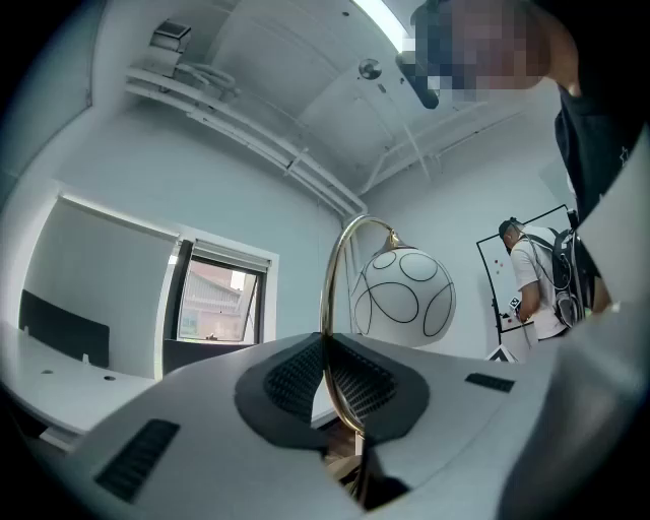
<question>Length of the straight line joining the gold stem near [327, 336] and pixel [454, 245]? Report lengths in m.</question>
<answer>2.08</answer>
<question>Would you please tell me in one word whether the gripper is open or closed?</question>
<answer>Closed</answer>
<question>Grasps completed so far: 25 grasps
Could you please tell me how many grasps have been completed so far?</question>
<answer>25 grasps</answer>
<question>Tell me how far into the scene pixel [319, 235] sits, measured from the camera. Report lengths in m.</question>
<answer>1.88</answer>
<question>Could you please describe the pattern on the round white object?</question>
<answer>It has black outlines of circles and ovals on it.</answer>
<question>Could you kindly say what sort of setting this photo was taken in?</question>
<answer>An indoor room with pale walls</answer>
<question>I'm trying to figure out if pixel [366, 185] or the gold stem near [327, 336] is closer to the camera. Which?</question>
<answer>gold stem near [327, 336]</answer>
